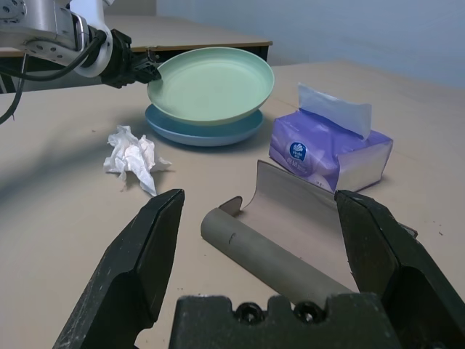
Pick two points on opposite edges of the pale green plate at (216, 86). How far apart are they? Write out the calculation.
True size: about 18.3 cm
Edge pixels: (148, 86), (272, 86)
Apparent size = 272 - 148 = 124 px
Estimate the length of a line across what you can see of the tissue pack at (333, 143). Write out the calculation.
True size: about 14.5 cm
Edge pixels: (274, 125), (387, 159)
Apparent size = sqrt((387 - 274)^2 + (159 - 125)^2) = 118 px
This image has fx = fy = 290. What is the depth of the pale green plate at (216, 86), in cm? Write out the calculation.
Distance from the camera = focal length * true size / apparent size = 290 * 18.3 / 124 = 42.8 cm
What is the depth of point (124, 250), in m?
0.082
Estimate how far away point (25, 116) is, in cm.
44.3
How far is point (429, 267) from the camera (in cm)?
7.3
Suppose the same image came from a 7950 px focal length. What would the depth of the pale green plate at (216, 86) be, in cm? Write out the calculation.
Distance from the camera = focal length * true size / apparent size = 7950 * 18.3 / 124 = 1173.3 cm
